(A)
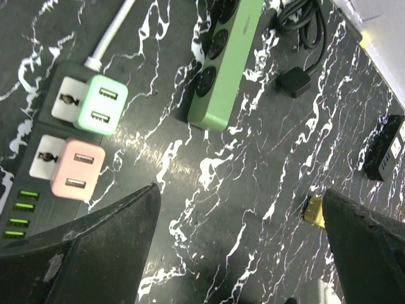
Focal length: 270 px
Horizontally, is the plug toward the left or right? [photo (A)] Left
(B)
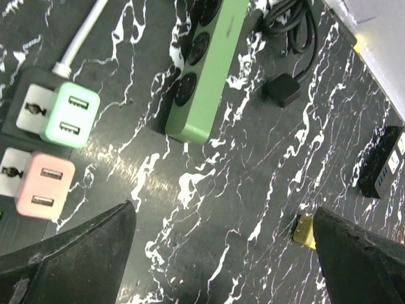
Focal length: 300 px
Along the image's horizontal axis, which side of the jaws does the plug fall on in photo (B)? Left
